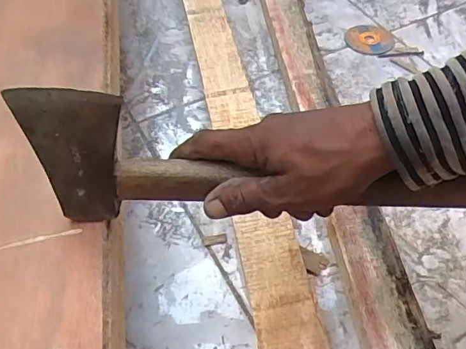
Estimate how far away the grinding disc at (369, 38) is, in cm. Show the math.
Endpoints: (344, 40), (394, 40)
True span ≈ 7.6 cm
Apparent span = 394 - 344 = 50 px
Focal length ≈ 470 px
Distance from the camera = focal length · true span / apparent span = 470 · 7.6 / 50 = 71.4 cm
